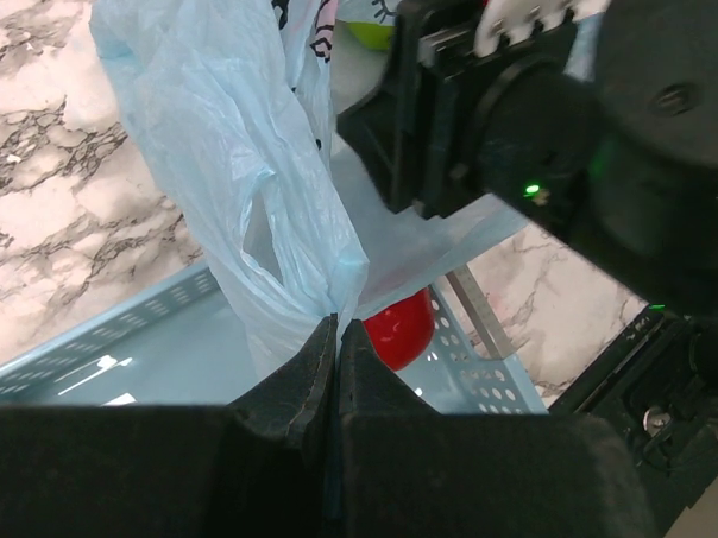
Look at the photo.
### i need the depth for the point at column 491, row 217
roughly 28.5 cm

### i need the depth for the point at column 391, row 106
roughly 22.4 cm

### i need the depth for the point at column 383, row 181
roughly 23.9 cm

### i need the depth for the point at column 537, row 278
roughly 40.9 cm

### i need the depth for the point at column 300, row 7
roughly 21.4 cm

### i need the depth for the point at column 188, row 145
roughly 17.3 cm

